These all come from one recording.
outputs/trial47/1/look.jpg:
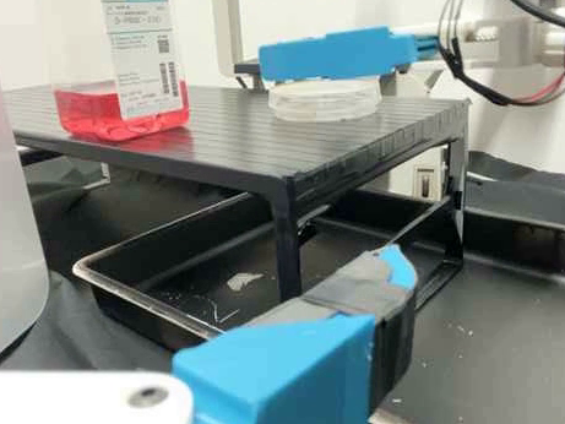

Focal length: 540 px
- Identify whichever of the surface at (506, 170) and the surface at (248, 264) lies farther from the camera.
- The surface at (506, 170)
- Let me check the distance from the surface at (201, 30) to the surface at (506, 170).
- ~60.3cm
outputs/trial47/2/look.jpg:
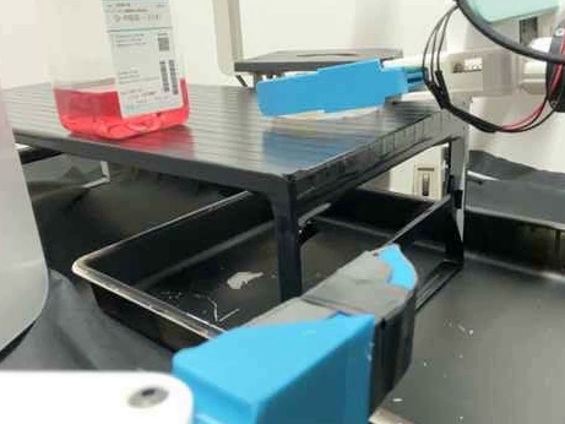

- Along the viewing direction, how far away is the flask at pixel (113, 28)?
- ~36.1cm
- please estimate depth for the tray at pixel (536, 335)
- ~37.7cm
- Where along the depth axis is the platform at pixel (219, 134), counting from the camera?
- ~37.2cm
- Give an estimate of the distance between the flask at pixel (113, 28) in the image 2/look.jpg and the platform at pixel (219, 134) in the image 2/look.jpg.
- ~9.4cm
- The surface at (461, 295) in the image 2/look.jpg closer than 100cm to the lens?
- Yes
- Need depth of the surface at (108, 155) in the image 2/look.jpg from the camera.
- ~37.0cm
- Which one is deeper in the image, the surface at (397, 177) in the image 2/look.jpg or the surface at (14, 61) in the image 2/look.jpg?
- The surface at (14, 61) in the image 2/look.jpg
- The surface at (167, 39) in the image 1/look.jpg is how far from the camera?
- ~39.1cm
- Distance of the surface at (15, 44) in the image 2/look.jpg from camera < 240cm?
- Yes
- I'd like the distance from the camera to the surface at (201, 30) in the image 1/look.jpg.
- ~101.9cm
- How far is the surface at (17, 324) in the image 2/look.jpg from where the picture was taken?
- ~42.1cm
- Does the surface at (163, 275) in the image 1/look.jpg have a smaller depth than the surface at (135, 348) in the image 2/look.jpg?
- No
